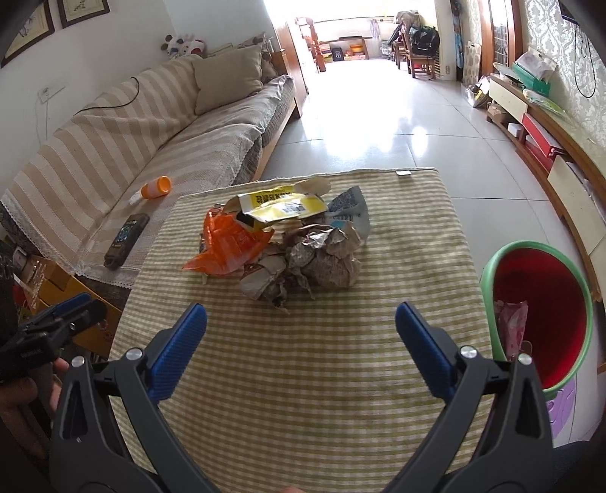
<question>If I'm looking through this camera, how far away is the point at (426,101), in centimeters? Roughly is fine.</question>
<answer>154 centimeters</answer>
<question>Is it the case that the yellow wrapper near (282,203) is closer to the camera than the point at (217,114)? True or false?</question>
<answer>True</answer>
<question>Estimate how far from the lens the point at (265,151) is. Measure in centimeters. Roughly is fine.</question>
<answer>105 centimeters</answer>
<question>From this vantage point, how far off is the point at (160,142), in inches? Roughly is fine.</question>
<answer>40 inches</answer>
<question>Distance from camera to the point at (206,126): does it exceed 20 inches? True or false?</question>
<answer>True</answer>
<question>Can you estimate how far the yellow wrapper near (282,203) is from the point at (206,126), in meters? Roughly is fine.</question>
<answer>1.05 meters</answer>
